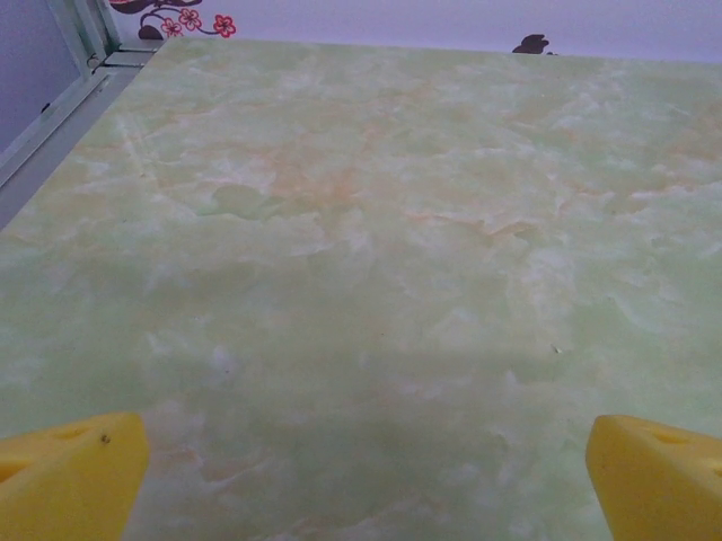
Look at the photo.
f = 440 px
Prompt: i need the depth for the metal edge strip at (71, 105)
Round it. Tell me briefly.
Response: 13 inches.

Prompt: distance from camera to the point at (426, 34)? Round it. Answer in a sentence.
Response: I'd say 16 inches.

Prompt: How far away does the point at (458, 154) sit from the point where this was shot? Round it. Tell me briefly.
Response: 11 inches or so.

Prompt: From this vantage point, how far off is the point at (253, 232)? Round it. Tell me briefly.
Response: Maybe 9 inches.

